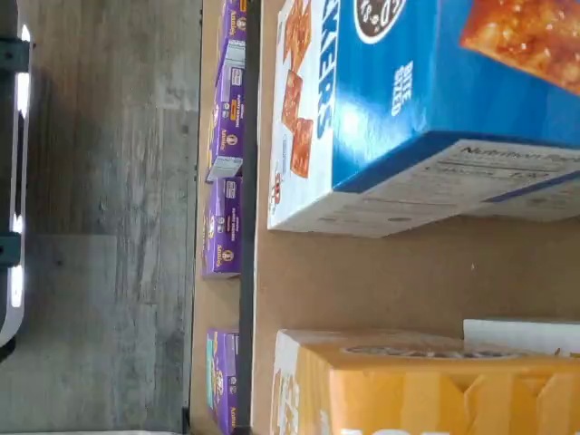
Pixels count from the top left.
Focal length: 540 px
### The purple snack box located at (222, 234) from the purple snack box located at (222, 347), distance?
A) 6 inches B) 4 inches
A

